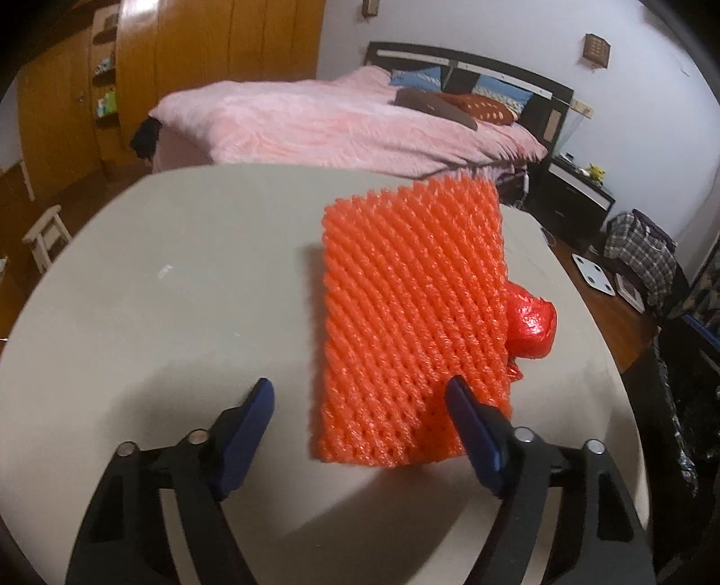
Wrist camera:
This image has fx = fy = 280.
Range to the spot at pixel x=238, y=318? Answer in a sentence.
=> It's 0.149 metres away.
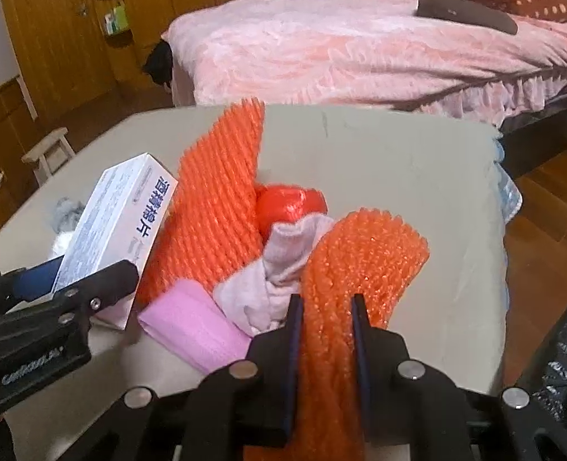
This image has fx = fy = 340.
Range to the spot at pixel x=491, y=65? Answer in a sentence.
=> It's 0.667 metres away.
